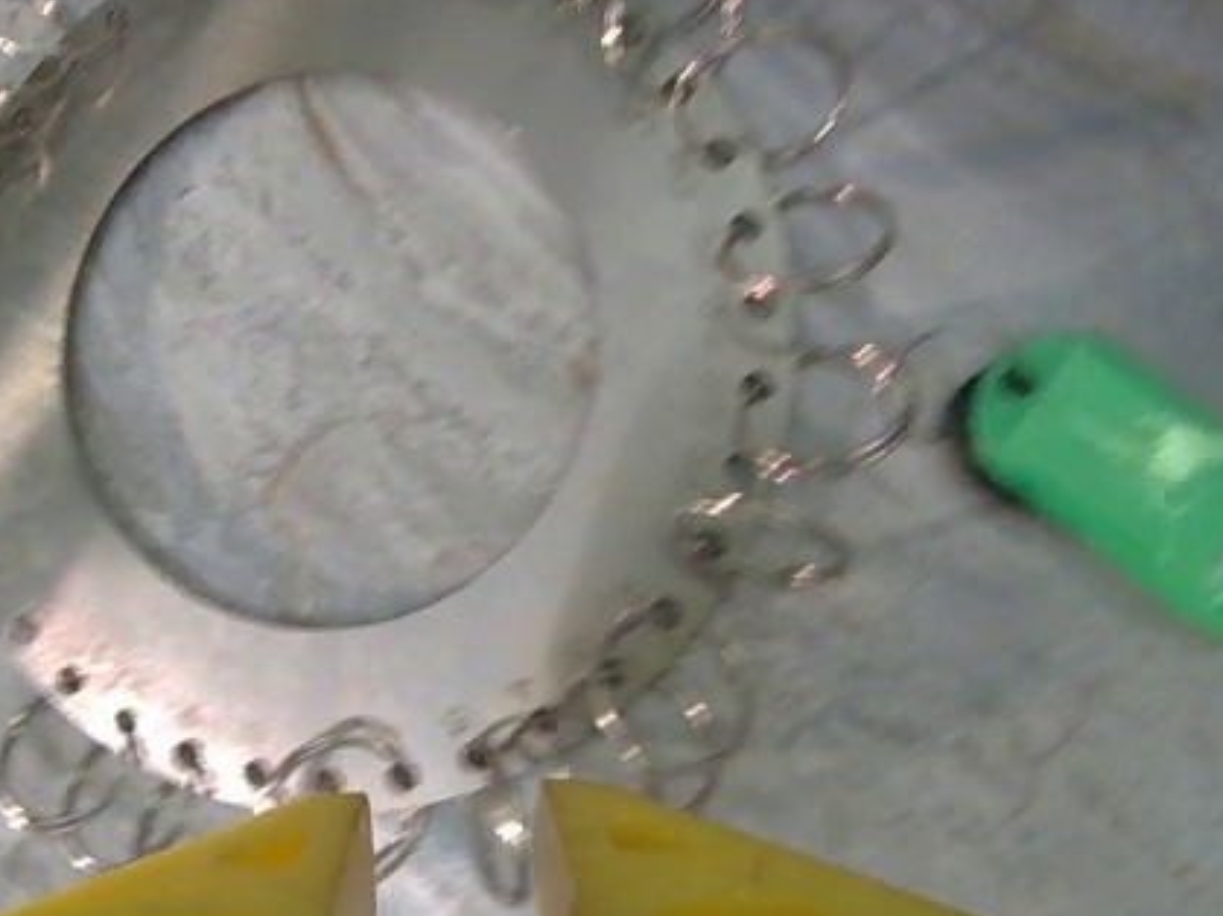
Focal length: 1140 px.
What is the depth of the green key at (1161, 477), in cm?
14.1
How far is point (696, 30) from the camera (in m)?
0.167
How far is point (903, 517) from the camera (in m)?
0.154
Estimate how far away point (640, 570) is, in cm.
16.2
